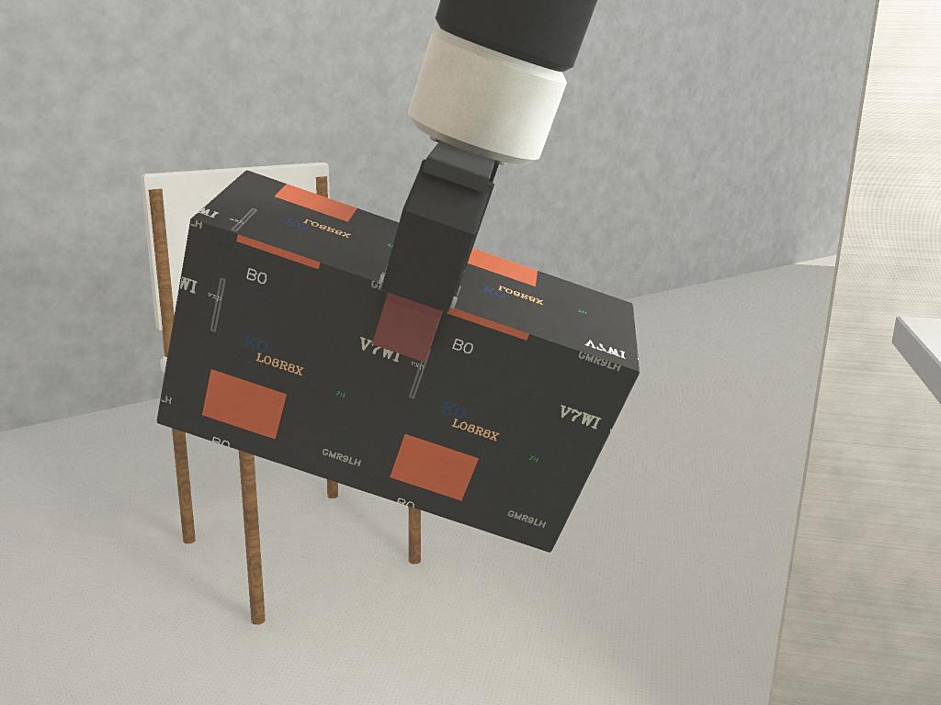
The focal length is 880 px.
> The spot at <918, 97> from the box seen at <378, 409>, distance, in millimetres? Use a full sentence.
From the spot at <918, 97> to the box seen at <378, 409> it is 912 millimeters.
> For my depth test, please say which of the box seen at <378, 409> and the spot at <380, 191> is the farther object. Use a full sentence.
Checking the box seen at <378, 409> against the spot at <380, 191>, the farther from the camera turns out to be the spot at <380, 191>.
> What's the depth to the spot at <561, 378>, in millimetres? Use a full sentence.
The estimated depth of the spot at <561, 378> from the camera is 355 millimeters.
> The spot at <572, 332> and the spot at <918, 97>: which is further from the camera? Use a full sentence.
Of the spot at <572, 332> and the spot at <918, 97>, the one sitting further away is the spot at <918, 97>.
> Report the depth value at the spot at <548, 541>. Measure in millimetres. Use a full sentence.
The spot at <548, 541> appears at a camera distance of 396 millimeters.
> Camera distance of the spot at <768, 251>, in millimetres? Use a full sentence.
The camera is separated from the spot at <768, 251> by 4792 millimeters.
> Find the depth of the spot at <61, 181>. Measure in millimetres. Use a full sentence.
The estimated depth of the spot at <61, 181> from the camera is 2555 millimeters.
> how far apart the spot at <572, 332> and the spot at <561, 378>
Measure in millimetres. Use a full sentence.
The real-world distance between the spot at <572, 332> and the spot at <561, 378> is approximately 20 millimeters.
